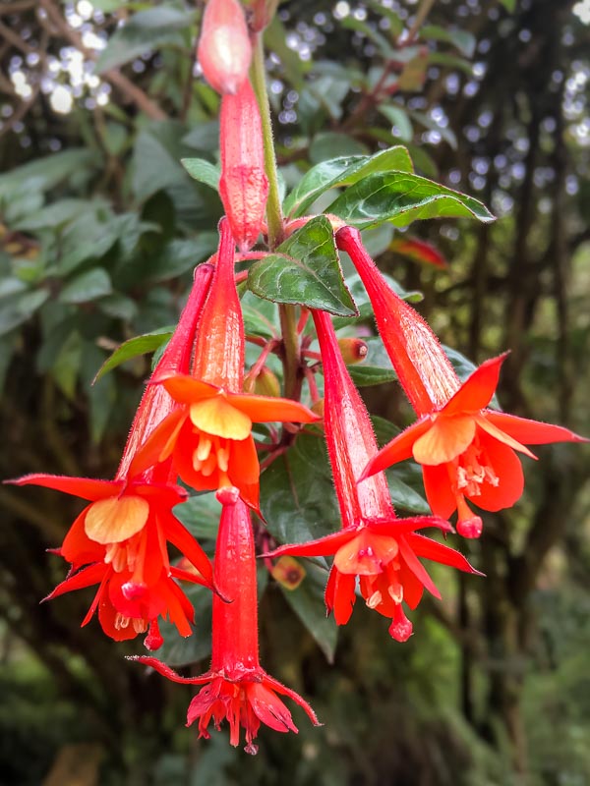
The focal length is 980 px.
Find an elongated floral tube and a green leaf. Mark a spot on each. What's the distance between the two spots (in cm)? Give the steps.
Elongated floral tube: at (136, 515), depth ~ 14.8 cm
Green leaf: at (404, 201), depth ~ 16.3 cm
Offset across the image ~ 6.6 cm
Depth offset = 16.3 - 14.8 = 1.5 cm
Straight-line distance = sqrt(offset across the image**2 + depth offset**2) = sqrt(6.6**2 + 1.5**2) = 6.8 cm
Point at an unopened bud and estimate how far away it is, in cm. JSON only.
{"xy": [243, 166], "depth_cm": 15.7}
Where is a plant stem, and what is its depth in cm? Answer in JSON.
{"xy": [275, 224], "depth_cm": 17.8}
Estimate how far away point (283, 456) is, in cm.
20.3
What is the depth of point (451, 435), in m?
0.150
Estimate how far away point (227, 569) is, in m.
0.173
